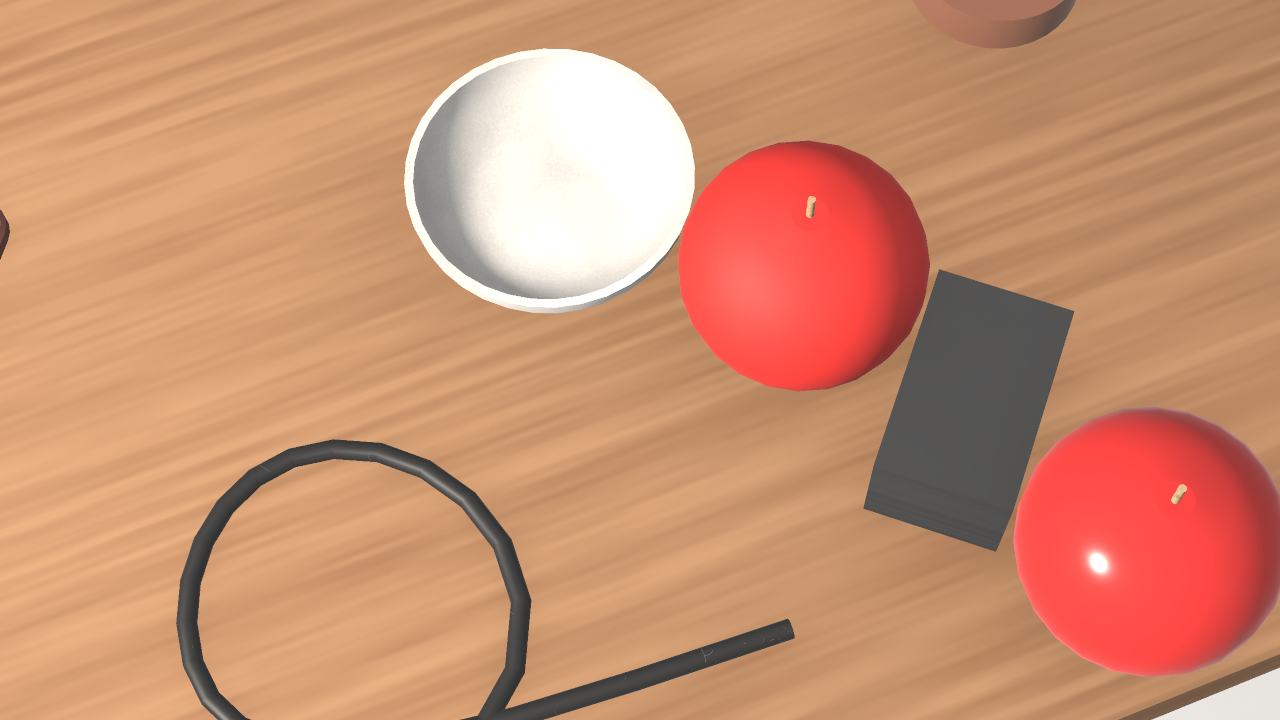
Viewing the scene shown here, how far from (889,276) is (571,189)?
0.134 meters

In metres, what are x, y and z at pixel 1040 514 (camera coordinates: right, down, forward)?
(0.121, 0.047, 0.702)

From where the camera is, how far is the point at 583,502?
76.6cm

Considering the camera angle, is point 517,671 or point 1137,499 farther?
point 517,671

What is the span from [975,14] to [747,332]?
0.539 feet

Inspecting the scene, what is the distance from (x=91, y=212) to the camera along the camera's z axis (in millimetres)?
809

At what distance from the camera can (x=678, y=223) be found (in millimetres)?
770

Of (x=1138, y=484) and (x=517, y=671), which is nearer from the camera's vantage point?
(x=1138, y=484)

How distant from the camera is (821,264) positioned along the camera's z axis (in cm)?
71.8

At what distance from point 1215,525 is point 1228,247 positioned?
0.494 feet

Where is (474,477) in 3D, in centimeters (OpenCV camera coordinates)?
(-5.5, 3.9, 77.0)

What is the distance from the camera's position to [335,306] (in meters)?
0.794

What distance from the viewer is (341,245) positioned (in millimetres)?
803

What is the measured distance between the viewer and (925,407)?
2.409ft

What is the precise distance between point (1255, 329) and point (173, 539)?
14.54 inches

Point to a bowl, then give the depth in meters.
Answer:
(549, 180), 0.808 meters

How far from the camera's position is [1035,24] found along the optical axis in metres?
0.820

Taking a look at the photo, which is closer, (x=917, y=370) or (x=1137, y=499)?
(x=1137, y=499)
